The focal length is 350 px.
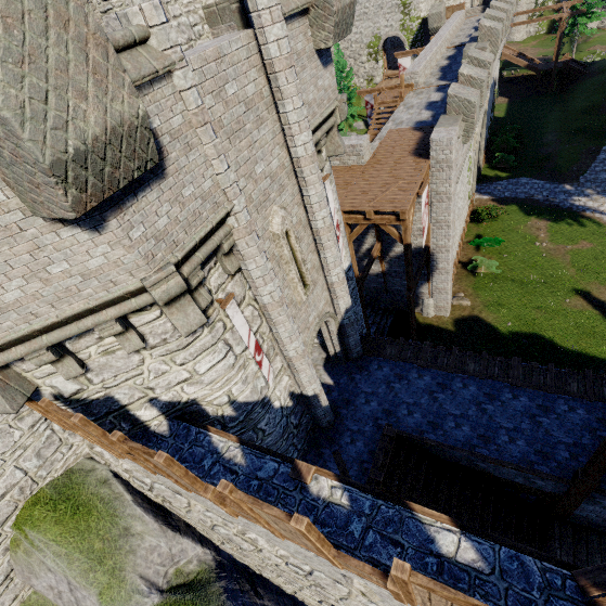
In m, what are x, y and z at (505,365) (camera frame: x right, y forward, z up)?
(7.02, 11.60, -2.18)

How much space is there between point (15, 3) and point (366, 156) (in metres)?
15.4

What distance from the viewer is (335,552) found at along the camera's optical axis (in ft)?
14.1

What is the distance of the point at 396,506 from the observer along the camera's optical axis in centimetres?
519

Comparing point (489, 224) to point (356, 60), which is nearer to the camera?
point (489, 224)

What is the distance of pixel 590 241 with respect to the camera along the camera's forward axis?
22617 millimetres

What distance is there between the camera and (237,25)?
23.4 feet

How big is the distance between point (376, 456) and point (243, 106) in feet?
32.7

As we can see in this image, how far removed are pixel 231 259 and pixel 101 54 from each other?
12.3ft

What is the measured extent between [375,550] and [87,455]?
26.2ft

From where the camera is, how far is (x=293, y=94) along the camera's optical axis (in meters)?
7.38

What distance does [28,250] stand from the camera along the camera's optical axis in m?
4.39

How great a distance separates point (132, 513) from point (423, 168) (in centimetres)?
1570

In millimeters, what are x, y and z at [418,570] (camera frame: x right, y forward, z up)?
(1585, 4575, -3642)

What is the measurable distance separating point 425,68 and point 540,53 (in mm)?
45761

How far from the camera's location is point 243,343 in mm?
7847

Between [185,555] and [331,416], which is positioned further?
[331,416]

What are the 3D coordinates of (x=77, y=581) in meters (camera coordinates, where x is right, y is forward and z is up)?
(-4.96, 7.82, -6.17)

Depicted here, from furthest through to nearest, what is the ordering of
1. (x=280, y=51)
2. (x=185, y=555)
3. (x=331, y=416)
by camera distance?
1. (x=331, y=416)
2. (x=185, y=555)
3. (x=280, y=51)

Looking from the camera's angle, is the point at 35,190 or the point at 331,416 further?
the point at 331,416

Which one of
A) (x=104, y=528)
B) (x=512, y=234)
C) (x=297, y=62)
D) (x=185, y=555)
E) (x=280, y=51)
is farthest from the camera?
(x=512, y=234)

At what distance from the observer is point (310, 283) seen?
9840mm

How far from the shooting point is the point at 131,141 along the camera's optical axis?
4103 mm
